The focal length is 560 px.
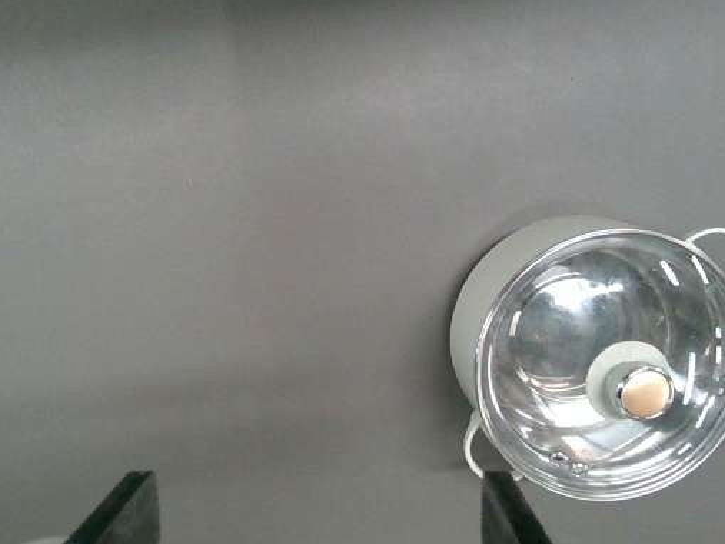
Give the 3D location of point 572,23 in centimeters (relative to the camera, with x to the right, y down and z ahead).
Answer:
(20.8, -24.6, 56.3)

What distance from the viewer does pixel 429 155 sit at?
57.8 cm

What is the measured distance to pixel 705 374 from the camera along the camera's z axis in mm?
518

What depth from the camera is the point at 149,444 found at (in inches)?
24.34

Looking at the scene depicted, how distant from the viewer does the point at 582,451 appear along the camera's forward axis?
0.54m

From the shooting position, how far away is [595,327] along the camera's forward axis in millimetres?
566

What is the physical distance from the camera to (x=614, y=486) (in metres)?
0.50

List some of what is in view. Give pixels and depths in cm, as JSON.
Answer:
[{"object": "knob", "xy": [641, 390], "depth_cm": 42.6}, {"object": "white pot", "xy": [491, 307], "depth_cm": 47.6}]

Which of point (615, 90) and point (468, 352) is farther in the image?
point (615, 90)

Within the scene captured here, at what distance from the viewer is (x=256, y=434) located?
620mm

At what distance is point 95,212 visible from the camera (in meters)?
0.58

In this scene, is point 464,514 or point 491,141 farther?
point 464,514

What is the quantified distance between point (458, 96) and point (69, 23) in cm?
39.6

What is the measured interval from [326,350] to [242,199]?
18.5cm

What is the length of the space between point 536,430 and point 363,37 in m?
0.43

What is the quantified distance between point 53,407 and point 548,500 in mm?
582

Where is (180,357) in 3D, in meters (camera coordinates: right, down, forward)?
(-0.202, 0.094, 0.604)
